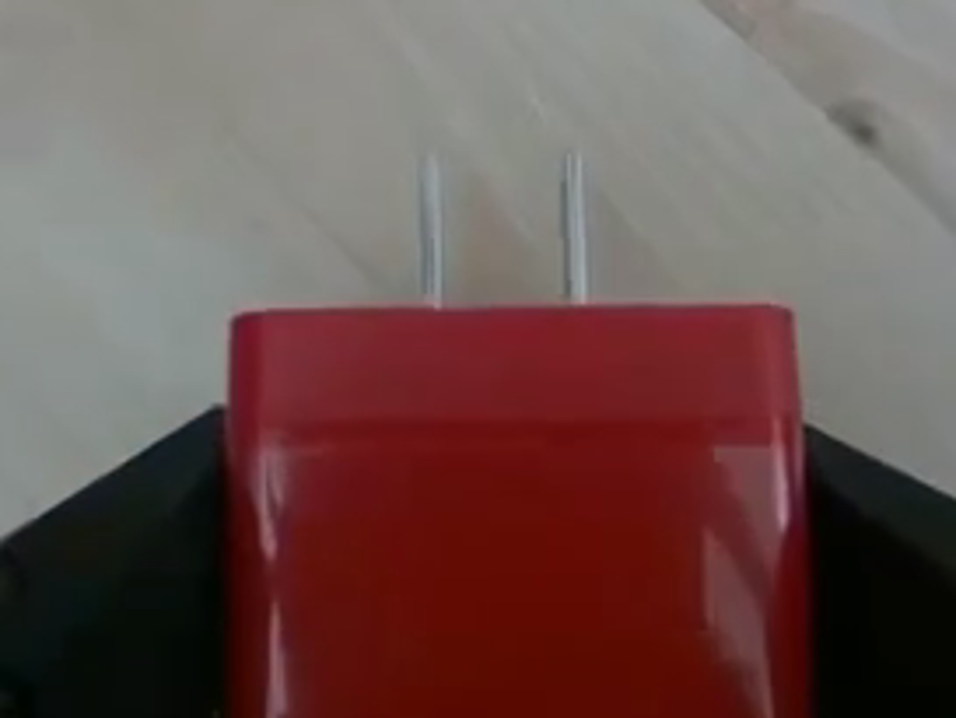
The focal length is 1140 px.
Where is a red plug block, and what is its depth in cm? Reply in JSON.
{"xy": [523, 649], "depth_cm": 8.3}
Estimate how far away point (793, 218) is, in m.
0.113
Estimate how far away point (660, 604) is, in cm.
8.3
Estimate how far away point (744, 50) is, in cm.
11.8
